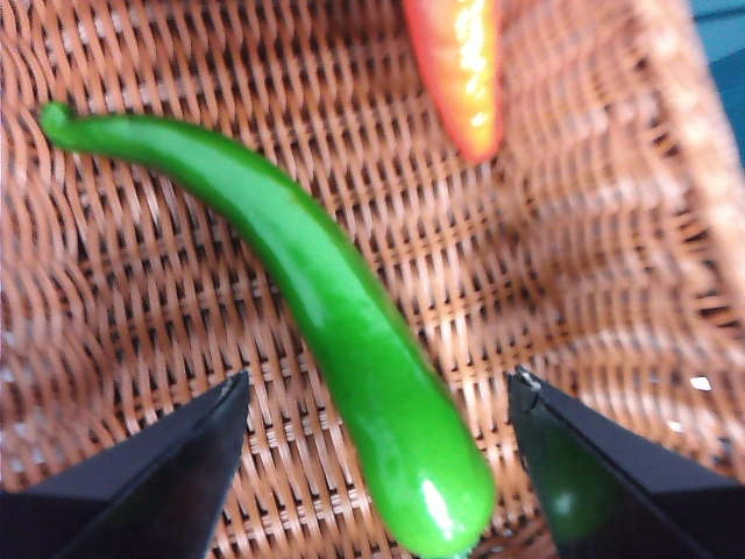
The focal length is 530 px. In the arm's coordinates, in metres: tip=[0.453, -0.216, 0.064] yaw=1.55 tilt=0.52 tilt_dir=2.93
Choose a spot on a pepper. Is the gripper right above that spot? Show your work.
Pepper: pixel (336, 316)
Going straight down, the gripper lands at: (378, 386)
Offset right in the picture ≈ -0.011 m
Offset up in the picture ≈ 0.019 m
Picture right, in the arm's axes = (cos(yaw), sin(yaw)) = (cos(1.55), sin(1.55)) = (0.021, 1.000)
Picture up, in the arm's axes = (-sin(yaw), cos(yaw)) = (-1.000, 0.021)
Move = offset right × picture right + offset up × picture up = -0.011 × (0.021, 1.000) + 0.019 × (-1.000, 0.021) = (-0.019, -0.011) m
New position = tip + move = (0.453, -0.216) + (-0.019, -0.011) = (0.434, -0.227) m
Length of the move = √((-0.019)² + (-0.011)²) = 0.022 m
Lined up (within 0.02 m)? 0.022 ≥ 0.02, so no
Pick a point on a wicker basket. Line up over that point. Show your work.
Wicker basket: pixel (141, 302)
Going straight down, the gripper lands at: (378, 386)
Offset right in the picture ≈ -0.072 m
Offset up in the picture ≈ 0.026 m
Picture right, in the arm's axes = (cos(yaw), sin(yaw)) = (cos(1.55), sin(1.55)) = (0.021, 1.000)
Picture up, in the arm's axes = (-sin(yaw), cos(yaw)) = (-1.000, 0.021)
Move = offset right × picture right + offset up × picture up = -0.072 × (0.021, 1.000) + 0.026 × (-1.000, 0.021) = (-0.028, -0.071) m
New position = tip + move = (0.453, -0.216) + (-0.028, -0.071) = (0.425, -0.287) m
Length of the move = √((-0.028)² + (-0.071)²) = 0.076 m
Lined up to begin with (within 0.02 m)? 0.076 ≥ 0.02, so no
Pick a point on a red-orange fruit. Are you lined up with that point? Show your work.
Red-orange fruit: pixel (459, 69)
Going straight down, the gripper lands at: (378, 386)
Offset right in the picture ≈ 0.024 m
Offset up in the picture ≈ 0.091 m
Picture right, in the arm's axes = (cos(yaw), sin(yaw)) = (cos(1.55), sin(1.55)) = (0.021, 1.000)
Picture up, in the arm's axes = (-sin(yaw), cos(yaw)) = (-1.000, 0.021)
Move = offset right × picture right + offset up × picture up = 0.024 × (0.021, 1.000) + 0.091 × (-1.000, 0.021) = (-0.090, 0.026) m
New position = tip + move = (0.453, -0.216) + (-0.090, 0.026) = (0.363, -0.190) m
Length of the move = √((-0.090)² + 0.026²) = 0.094 m
Lined up (within 0.02 m)? 0.094 ≥ 0.02, so no
